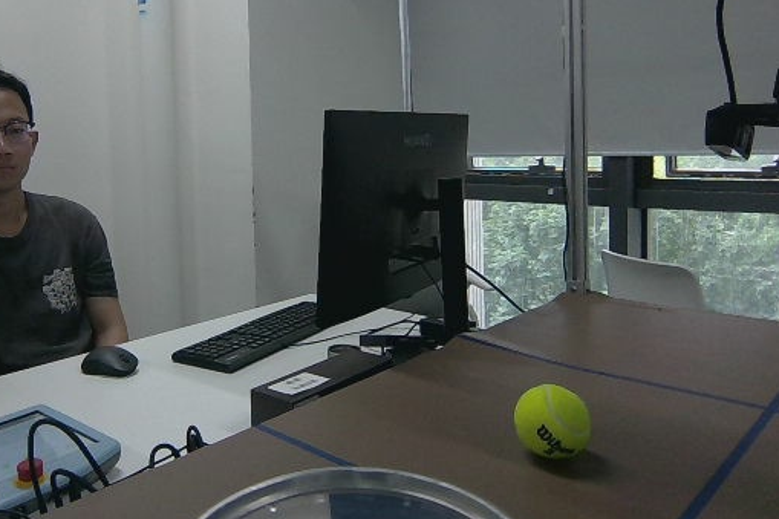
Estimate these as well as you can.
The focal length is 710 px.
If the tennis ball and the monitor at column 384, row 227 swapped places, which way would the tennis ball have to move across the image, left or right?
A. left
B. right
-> A. left
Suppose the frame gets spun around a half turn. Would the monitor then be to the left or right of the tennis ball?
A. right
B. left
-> A. right
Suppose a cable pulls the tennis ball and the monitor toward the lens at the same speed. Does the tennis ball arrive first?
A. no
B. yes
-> B. yes
